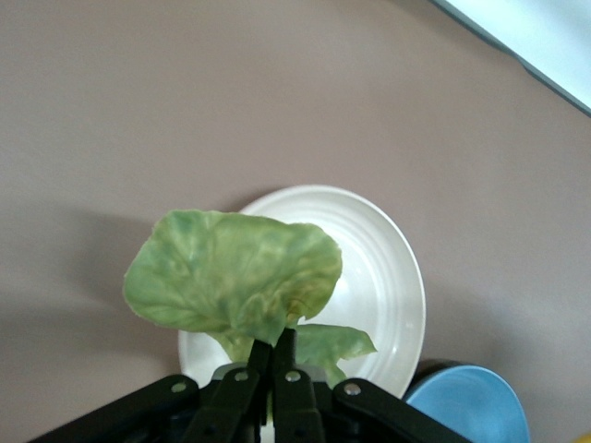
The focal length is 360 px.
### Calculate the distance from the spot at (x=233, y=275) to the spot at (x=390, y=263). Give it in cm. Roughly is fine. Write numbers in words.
Eighteen centimetres

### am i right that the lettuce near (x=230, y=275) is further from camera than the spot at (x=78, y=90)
No

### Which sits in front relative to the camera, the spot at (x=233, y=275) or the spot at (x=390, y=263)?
The spot at (x=233, y=275)

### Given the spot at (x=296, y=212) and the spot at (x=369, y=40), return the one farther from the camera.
The spot at (x=369, y=40)

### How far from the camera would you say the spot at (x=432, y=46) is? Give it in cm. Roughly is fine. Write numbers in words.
Thirty-five centimetres

